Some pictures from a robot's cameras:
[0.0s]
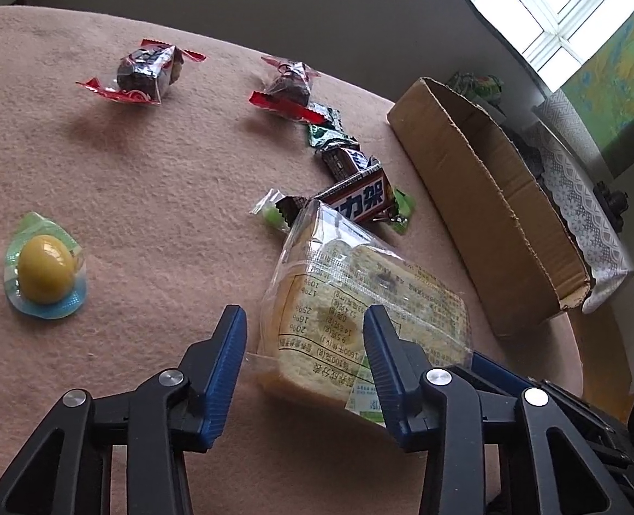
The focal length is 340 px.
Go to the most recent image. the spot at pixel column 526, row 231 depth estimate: 0.355 m
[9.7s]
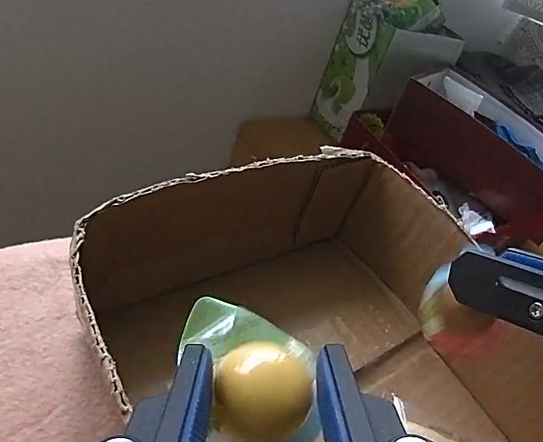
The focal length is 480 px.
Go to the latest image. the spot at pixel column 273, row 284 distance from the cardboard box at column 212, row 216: 0.056 m
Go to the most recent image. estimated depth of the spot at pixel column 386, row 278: 0.261 m
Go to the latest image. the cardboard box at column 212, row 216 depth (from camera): 0.211 m
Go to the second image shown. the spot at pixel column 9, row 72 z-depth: 0.542 m
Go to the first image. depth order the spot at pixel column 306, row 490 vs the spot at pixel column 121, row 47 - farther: The spot at pixel column 121, row 47
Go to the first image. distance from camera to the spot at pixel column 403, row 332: 0.143 m
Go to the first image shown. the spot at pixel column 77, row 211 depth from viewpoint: 0.128 m
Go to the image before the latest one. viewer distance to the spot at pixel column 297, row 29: 0.638 m
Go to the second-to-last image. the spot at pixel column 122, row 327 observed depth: 0.118 m
